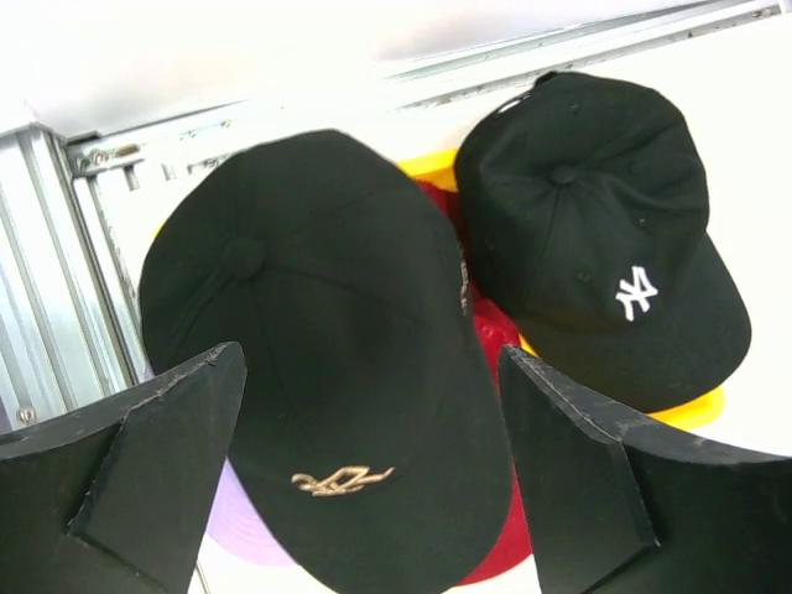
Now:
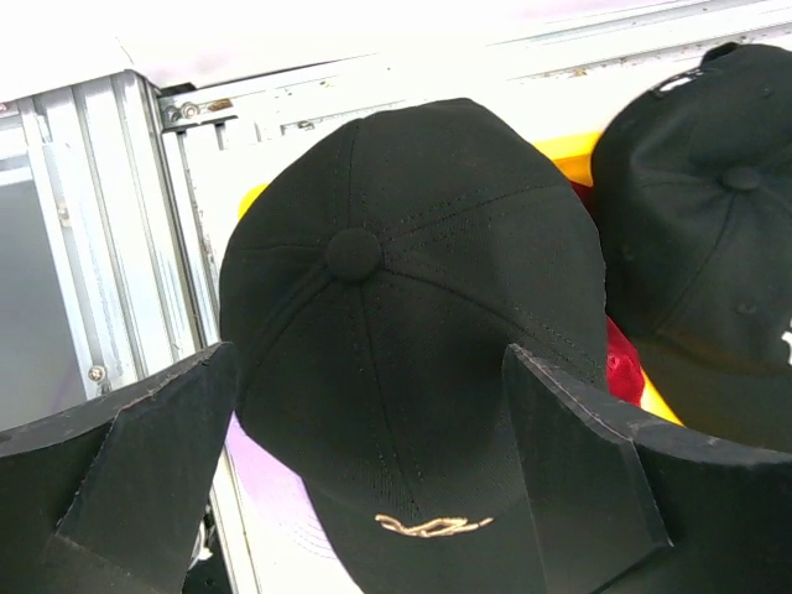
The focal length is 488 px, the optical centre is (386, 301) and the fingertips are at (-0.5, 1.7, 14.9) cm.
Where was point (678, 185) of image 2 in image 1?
[518, 184]
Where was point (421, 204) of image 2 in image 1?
[295, 213]
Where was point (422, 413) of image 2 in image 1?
[315, 373]
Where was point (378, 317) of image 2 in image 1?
[267, 306]
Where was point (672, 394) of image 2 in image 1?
[553, 360]
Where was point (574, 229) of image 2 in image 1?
[425, 222]
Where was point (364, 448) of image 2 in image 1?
[265, 410]
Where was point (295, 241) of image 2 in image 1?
[198, 251]
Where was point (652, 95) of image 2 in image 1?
[493, 116]
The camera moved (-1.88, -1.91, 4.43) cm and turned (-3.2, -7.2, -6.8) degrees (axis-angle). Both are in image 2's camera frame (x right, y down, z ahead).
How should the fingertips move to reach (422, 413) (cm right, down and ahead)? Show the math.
Match in image 1: (315, 373)
Lens distortion: small
With the camera's turn undone = (315, 373) rotated by (3.2, 7.2, 6.8) degrees = (371, 340)
Parallax in y = 340 - 413 = -73 px
Pixels from centre = 340 - 301 = 39 px
Depth = (focal length * move down - pixels from centre * move ahead) / parallax = (488 * (-1.91) - 39 * 4.43) / (-73) = (-932.08 - 172.77) / (-73) = -1104.85 / (-73) = 15.1 cm
Right of the camera = (x - centre x) * depth / focal length = (422 - 386) * 15.1 / 488 = 1.1 cm
Down from the camera = (y - centre y) * depth / focal length = (413 - 301) * 15.1 / 488 = 3.5 cm
From the fingertips = (right, down, depth) - fingertips = (1.1, 3.5, 15.1) - (-0.5, 1.7, 14.9) = (1.6, 1.8, 0.2) cm
Between the fingers? maybe
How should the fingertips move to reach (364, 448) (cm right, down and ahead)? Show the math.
Match in image 1: (265, 410)
Lens distortion: small
With the camera's turn undone = (265, 410) rotated by (3.2, 7.2, 6.8) degrees = (319, 369)
Parallax in y = 369 - 448 = -79 px
Pixels from centre = 369 - 301 = 68 px
Depth = (focal length * move down - pixels from centre * move ahead) / parallax = (488 * (-1.91) - 68 * 4.43) / (-79) = (-932.08 - 301.24) / (-79) = -1233.32 / (-79) = 15.6 cm
Right of the camera = (x - centre x) * depth / focal length = (364 - 386) * 15.6 / 488 = -0.7 cm
Down from the camera = (y - centre y) * depth / focal length = (448 - 301) * 15.6 / 488 = 4.7 cm
From the fingertips = (right, down, depth) - fingertips = (-0.7, 4.7, 15.6) - (-0.5, 1.7, 14.9) = (-0.2, 3.0, 0.7) cm
Between the fingers? no
